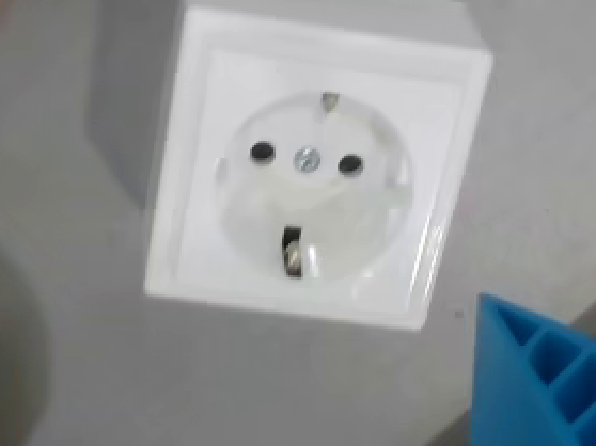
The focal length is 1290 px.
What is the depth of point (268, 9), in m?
0.256
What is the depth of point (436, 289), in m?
0.325
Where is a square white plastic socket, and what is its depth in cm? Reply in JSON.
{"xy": [323, 109], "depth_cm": 26.5}
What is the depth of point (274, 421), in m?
0.341
